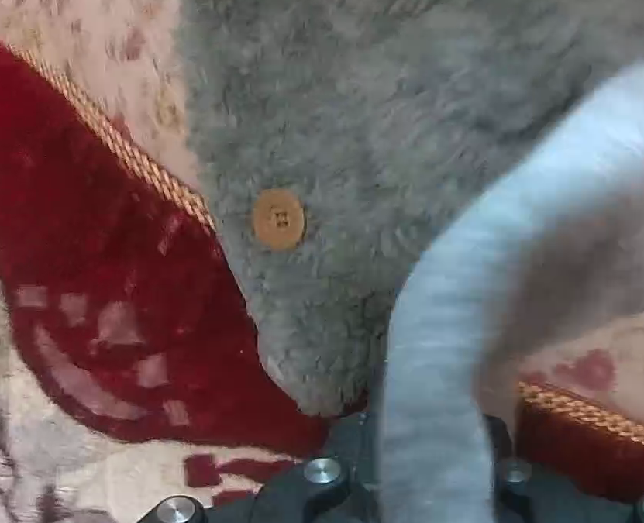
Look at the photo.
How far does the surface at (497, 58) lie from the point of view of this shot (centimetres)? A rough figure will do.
14 centimetres

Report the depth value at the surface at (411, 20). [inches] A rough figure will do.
6 inches

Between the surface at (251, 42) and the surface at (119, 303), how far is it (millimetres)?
146 millimetres

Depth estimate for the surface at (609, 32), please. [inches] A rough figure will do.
5 inches

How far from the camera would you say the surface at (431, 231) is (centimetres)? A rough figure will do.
18 centimetres

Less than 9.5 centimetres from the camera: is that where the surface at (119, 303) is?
nope

